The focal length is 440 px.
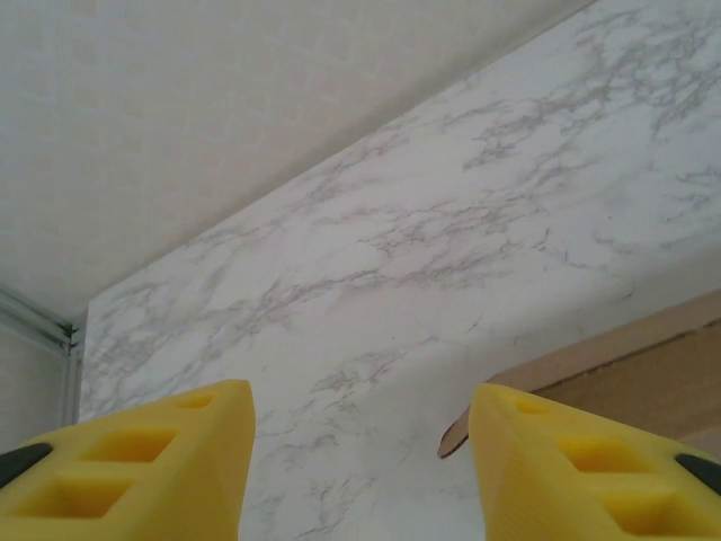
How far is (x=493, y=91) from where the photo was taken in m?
0.601

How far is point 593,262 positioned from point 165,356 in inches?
18.88

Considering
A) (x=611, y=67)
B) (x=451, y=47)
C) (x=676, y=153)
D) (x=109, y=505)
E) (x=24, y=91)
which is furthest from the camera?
(x=451, y=47)

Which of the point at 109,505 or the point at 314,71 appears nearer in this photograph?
the point at 109,505

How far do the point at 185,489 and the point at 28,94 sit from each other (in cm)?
57.0

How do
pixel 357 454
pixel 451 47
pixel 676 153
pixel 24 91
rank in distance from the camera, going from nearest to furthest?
pixel 357 454 < pixel 676 153 < pixel 24 91 < pixel 451 47

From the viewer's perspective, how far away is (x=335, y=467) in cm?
37.5

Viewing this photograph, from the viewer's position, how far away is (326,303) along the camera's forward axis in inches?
19.17

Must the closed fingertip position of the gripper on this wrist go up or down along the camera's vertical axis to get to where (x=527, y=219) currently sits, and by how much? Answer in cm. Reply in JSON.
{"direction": "up", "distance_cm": 8.1}

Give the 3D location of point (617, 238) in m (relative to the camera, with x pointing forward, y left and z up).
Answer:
(0.405, -0.240, 0.028)

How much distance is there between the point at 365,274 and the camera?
0.491 m

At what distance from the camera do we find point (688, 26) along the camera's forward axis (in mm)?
537

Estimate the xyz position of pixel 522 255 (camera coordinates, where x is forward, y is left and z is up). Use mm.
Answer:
(432, -160, 13)

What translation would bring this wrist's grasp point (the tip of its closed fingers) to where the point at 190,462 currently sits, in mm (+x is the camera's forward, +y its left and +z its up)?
(-32, 25, 1)

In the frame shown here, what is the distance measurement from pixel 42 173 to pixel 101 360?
243 mm

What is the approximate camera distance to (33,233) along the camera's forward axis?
0.569m

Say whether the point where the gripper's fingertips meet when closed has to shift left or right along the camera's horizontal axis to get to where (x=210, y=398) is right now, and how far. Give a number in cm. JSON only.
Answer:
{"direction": "left", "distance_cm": 2.9}

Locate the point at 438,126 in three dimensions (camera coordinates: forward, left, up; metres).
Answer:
(0.598, -0.108, 0.192)

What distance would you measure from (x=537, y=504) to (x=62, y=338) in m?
0.761

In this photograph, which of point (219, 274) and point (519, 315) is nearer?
point (519, 315)

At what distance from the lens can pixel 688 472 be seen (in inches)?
2.37

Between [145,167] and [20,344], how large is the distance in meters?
0.301

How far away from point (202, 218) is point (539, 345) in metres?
0.495

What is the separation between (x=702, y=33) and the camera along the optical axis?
1.713 ft

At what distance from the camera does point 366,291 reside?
1.562 feet

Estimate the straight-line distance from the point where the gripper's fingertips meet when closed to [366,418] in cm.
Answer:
31.3
